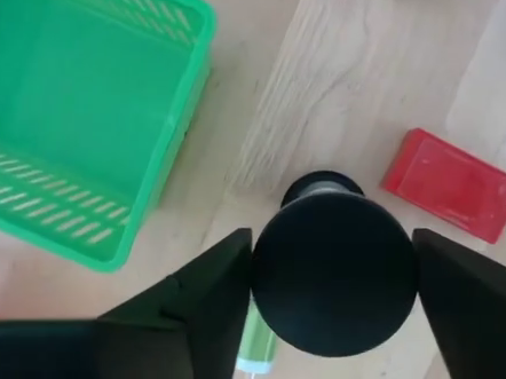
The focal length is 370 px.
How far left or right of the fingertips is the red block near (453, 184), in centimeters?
right by 6.5 centimeters
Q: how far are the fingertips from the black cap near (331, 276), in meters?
roughly 0.016 meters
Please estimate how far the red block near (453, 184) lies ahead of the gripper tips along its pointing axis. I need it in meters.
roughly 0.070 meters
